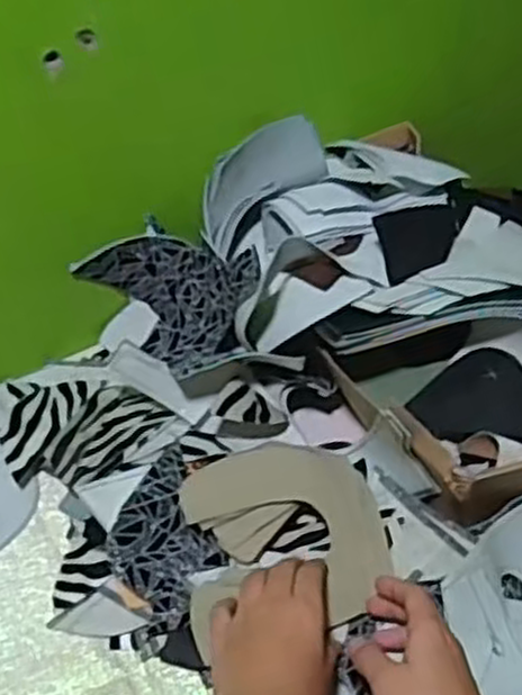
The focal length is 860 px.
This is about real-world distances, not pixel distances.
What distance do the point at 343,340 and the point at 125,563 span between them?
0.222m

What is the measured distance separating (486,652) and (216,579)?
198 mm

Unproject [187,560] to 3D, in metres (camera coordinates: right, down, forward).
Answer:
(-0.053, 0.156, 0.615)

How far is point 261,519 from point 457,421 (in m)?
0.159

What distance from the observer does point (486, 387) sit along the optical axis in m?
0.602

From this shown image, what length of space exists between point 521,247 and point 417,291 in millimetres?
128

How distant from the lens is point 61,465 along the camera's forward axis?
0.673 metres

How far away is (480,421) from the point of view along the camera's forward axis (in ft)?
1.963

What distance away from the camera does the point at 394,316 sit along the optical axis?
1.939ft

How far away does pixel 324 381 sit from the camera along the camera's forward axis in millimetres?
691

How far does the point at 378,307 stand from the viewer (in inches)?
23.46

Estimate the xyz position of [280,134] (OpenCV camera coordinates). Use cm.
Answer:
(1.8, -16.5, 71.1)

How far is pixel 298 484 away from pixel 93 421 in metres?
0.185

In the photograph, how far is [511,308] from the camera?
1.913ft

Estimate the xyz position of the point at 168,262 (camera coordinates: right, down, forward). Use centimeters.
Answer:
(-7.4, -6.6, 73.4)

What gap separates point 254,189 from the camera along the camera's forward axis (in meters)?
0.695

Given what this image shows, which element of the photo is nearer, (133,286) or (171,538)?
(171,538)

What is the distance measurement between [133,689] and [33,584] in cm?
11.1

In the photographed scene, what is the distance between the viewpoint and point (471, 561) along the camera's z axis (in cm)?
54.1
